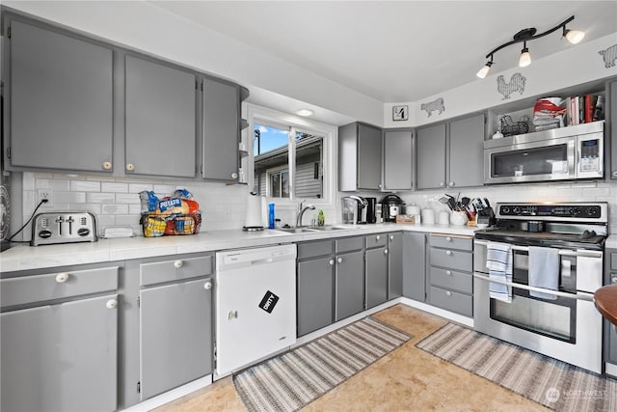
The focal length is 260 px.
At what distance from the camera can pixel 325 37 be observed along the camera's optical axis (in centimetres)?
213

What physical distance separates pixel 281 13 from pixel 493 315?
3129 mm

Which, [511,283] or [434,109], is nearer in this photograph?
[511,283]

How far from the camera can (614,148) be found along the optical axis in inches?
80.8

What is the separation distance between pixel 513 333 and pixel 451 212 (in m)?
1.46

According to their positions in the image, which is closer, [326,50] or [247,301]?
[247,301]

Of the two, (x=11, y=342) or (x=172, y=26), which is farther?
(x=172, y=26)

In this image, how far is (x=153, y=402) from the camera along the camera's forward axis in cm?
155

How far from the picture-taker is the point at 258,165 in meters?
2.79

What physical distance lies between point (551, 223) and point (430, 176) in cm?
128

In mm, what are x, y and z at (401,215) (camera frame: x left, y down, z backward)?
(-1309, 136, -3602)

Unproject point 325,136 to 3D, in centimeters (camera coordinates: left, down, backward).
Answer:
(-23, -93, -344)

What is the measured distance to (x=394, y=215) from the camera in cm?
361

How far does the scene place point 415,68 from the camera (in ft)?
8.73

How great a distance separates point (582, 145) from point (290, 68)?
8.74ft

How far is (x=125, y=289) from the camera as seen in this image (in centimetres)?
144

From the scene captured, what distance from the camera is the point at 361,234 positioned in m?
2.69

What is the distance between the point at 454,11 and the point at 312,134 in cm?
186

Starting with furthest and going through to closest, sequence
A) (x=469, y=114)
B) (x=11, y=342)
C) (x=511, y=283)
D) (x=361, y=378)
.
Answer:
(x=469, y=114), (x=511, y=283), (x=361, y=378), (x=11, y=342)

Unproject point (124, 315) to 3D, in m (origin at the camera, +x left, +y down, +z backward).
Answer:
(1.03, 0.61, -1.44)

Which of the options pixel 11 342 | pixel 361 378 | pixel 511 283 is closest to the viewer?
pixel 11 342

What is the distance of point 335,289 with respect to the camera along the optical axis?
96.8 inches

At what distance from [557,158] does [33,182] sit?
4.14m
